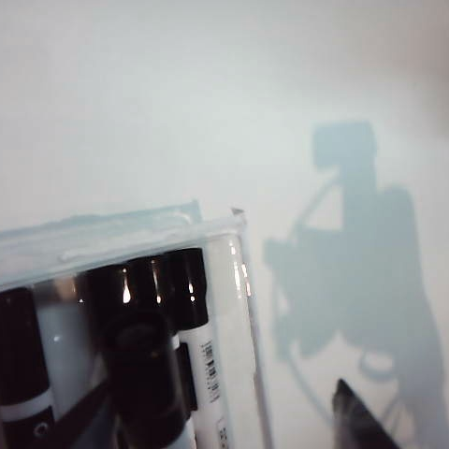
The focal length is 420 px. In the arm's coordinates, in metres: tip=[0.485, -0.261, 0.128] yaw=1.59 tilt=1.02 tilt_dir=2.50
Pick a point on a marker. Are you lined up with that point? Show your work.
Marker: pixel (10, 326)
Where the gripper would land if lowered straight down: (121, 375)
Error right in the image ≈ -0.028 m
Error up in the image ≈ 0.014 m
Image right, in the arm's axes = (cos(yaw), sin(yaw)) = (cos(1.59), sin(1.59)) = (-0.019, 1.000)
Image up, in the arm's axes = (-sin(yaw), cos(yaw)) = (-1.000, -0.019)
Move = error right × image right + error up × image up = -0.028 × (-0.019, 1.000) + 0.014 × (-1.000, -0.019) = (-0.013, -0.028) m
New position = tip + move = (0.485, -0.261) + (-0.013, -0.028) = (0.472, -0.289) m
Distance to move = √((-0.013)² + (-0.028)²) = 0.031 m
Lined up (within 0.02 m)? 0.031 ≥ 0.02, so no
